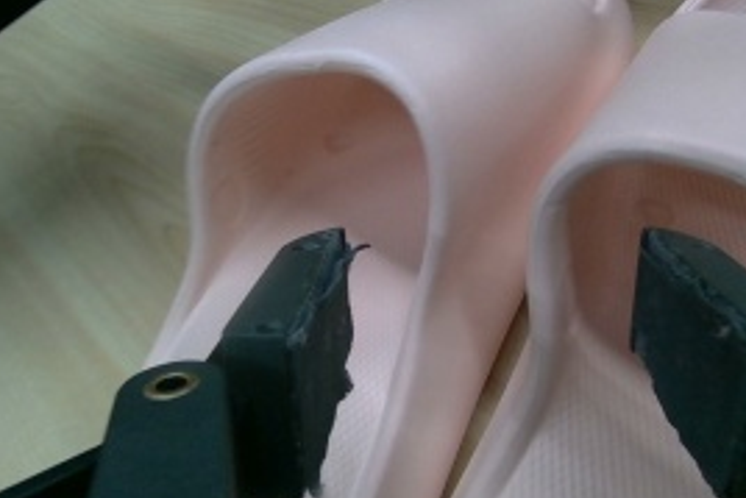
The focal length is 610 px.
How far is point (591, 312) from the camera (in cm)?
16.4
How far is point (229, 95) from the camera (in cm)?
15.1
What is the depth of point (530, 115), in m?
0.159
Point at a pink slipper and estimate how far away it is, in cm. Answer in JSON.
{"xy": [455, 68], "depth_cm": 14.1}
